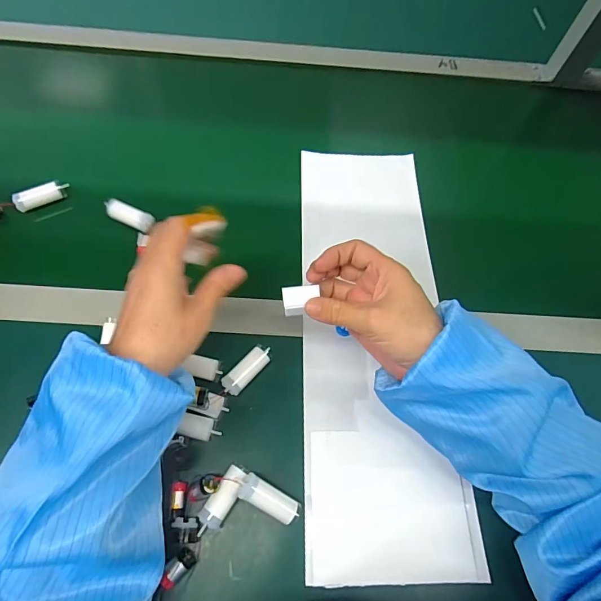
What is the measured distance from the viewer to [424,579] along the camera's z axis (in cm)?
33.8

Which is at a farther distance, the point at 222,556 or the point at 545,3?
the point at 545,3

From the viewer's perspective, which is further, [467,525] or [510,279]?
[510,279]

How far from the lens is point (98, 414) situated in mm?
247

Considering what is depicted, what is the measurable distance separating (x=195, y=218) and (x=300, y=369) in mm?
180

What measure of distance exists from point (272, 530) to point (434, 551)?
139mm

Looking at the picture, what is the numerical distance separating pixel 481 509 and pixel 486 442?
0.356ft

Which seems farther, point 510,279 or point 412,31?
point 412,31

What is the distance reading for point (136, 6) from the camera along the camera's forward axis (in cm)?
85.5

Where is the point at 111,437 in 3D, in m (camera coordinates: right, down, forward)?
(-0.112, 0.081, 0.242)

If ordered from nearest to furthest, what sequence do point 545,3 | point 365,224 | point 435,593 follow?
point 435,593, point 365,224, point 545,3

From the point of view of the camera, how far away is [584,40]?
57.2cm

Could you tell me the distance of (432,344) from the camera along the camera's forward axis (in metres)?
0.28

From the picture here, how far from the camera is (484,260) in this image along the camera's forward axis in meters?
0.75

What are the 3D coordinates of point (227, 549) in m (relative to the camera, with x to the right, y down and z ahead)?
(-0.060, 0.206, 0.337)

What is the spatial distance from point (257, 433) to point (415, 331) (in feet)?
0.61

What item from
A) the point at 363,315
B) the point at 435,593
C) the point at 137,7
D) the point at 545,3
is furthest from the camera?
the point at 137,7

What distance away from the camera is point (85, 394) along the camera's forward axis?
252mm

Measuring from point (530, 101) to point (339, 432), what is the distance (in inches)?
25.28

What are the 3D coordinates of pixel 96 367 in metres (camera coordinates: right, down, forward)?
(-0.127, 0.042, 0.253)

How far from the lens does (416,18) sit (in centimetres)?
84.9

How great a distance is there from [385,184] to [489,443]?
1.188ft

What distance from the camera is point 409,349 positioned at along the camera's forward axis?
29.3 centimetres
